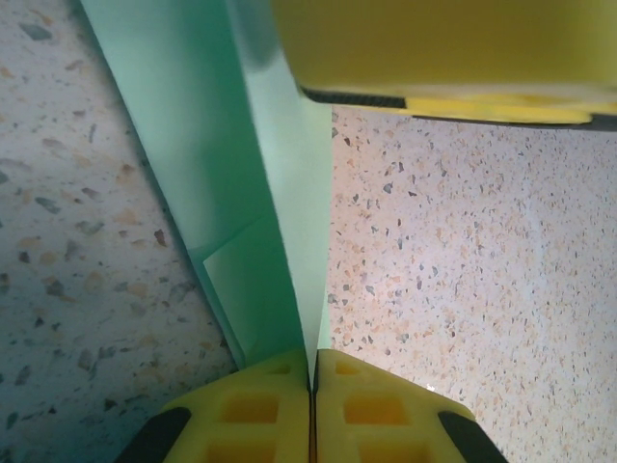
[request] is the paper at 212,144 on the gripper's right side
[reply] no
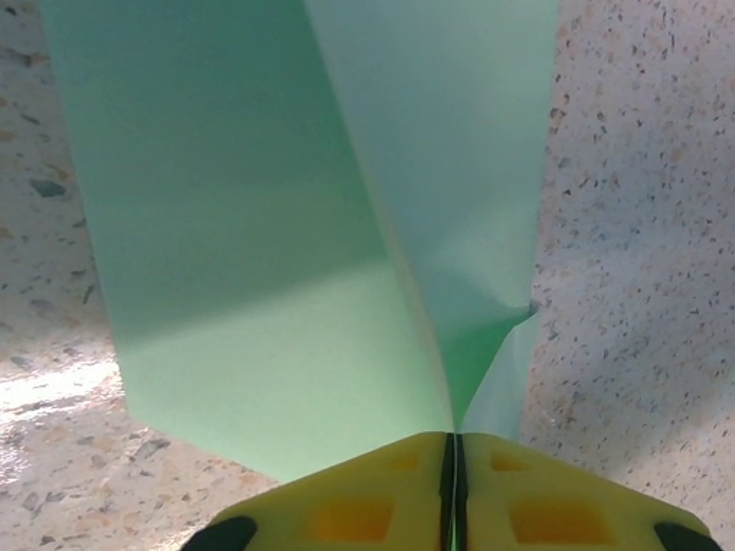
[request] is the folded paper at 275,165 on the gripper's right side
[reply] no
